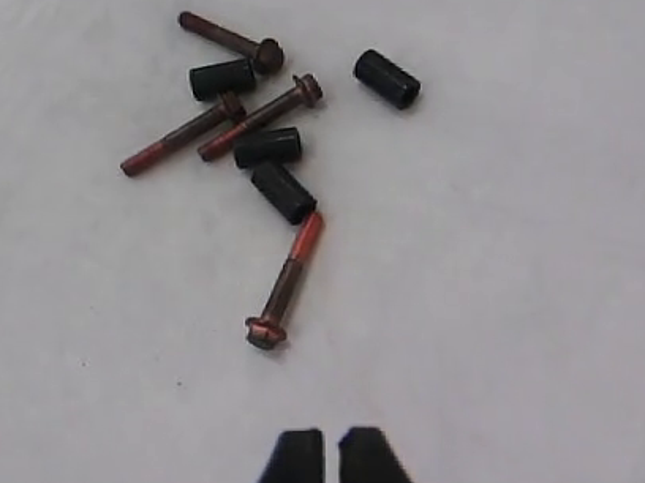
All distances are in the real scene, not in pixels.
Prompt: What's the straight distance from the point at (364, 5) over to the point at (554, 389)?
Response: approximately 24.2 cm

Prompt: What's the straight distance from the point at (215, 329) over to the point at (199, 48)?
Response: approximately 17.5 cm

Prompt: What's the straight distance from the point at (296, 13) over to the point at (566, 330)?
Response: approximately 23.9 cm

